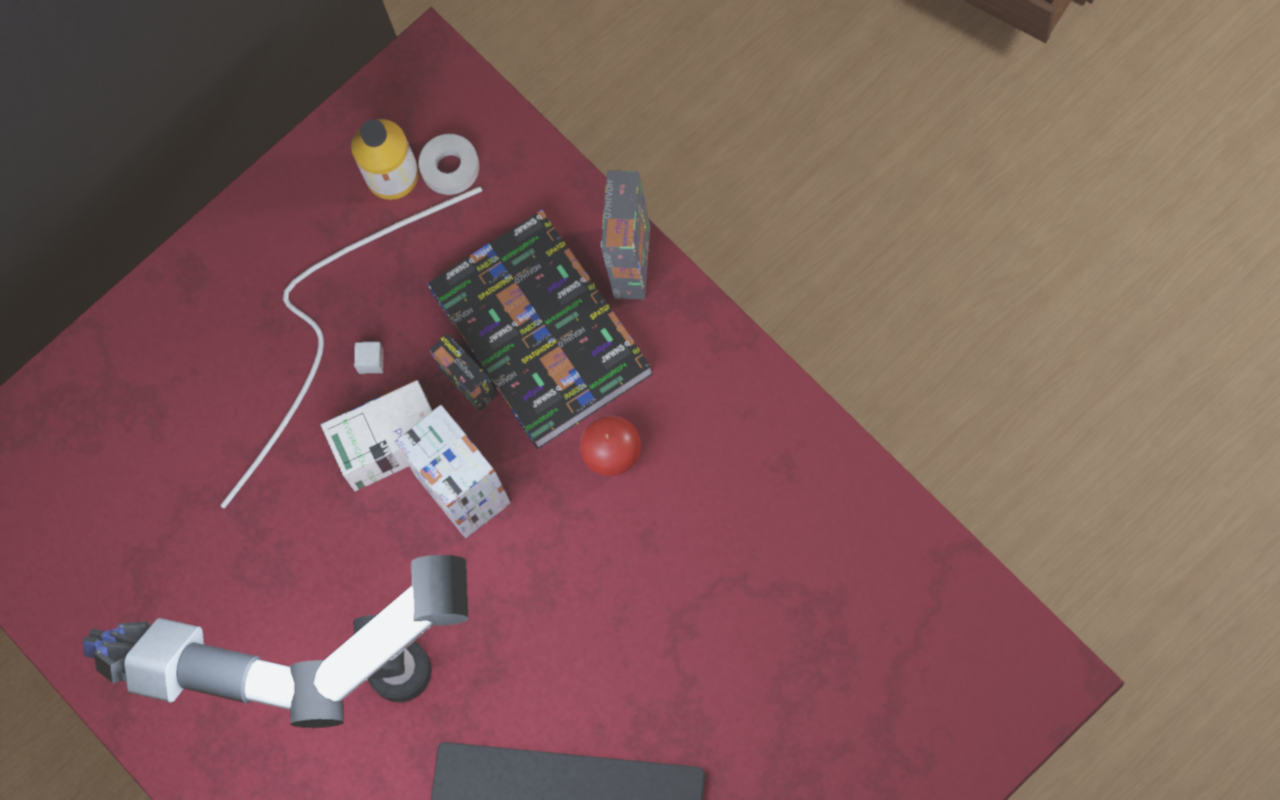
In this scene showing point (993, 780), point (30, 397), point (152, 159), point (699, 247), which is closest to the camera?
point (993, 780)

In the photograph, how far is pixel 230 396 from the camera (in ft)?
10.157

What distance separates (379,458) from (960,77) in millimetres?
1390

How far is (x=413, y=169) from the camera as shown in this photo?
10.256 feet

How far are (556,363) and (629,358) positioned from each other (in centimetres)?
8.6

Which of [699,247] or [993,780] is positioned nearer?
[993,780]

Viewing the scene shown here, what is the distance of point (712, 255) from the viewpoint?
393.2 centimetres

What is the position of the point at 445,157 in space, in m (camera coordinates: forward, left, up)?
(3.163, 0.236, 0.294)

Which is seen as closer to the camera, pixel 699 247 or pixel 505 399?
pixel 505 399

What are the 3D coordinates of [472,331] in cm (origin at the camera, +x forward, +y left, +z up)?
(306.5, 19.7, 8.0)

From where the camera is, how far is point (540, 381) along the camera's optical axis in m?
3.041

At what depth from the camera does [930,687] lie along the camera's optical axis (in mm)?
2935

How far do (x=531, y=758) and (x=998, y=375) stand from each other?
1203 mm

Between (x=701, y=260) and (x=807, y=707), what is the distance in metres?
1.142

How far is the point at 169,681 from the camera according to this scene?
8.783 feet

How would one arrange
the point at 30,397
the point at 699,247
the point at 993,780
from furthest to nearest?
the point at 699,247
the point at 30,397
the point at 993,780

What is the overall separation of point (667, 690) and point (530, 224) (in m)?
0.578

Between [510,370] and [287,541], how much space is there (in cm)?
32.7

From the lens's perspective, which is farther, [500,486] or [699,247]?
[699,247]

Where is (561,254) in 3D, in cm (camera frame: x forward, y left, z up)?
(308.4, 9.3, 17.2)

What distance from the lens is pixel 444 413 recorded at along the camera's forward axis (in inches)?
114.41

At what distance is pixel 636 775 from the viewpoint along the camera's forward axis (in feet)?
9.578

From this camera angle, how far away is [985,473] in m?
3.805
